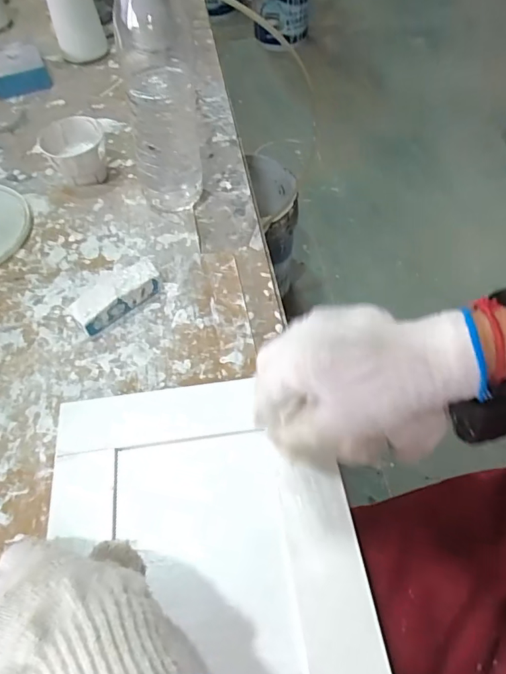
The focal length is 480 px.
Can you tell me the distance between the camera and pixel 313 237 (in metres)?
1.539

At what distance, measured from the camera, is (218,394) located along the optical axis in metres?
0.334

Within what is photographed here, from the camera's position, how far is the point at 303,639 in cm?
25.2

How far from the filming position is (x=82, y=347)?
37.5 centimetres

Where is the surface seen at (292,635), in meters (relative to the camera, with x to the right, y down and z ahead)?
(0.021, 0.157, 0.253)

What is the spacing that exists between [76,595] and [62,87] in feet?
2.064

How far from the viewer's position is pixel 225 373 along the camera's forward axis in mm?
357

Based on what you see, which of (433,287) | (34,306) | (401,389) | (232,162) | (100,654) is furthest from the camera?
(433,287)

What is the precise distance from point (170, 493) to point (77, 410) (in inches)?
3.48

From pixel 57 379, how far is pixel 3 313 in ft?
0.287

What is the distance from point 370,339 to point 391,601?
218 mm

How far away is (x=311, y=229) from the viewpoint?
5.098ft

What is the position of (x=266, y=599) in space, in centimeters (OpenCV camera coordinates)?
(0.8, 14.4, 26.3)

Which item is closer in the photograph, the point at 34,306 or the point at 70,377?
the point at 70,377

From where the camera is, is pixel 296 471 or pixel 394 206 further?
pixel 394 206

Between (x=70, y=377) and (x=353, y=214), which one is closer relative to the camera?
(x=70, y=377)

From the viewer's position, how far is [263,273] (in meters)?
0.418

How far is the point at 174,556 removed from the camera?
27.9 centimetres

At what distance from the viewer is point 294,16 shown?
2219mm

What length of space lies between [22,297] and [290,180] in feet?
3.021

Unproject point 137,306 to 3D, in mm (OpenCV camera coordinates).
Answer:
(-94, -25, 393)

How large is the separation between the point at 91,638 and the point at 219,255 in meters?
0.313

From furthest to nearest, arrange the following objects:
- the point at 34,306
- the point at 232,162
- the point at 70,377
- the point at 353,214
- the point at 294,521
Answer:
1. the point at 353,214
2. the point at 232,162
3. the point at 34,306
4. the point at 70,377
5. the point at 294,521
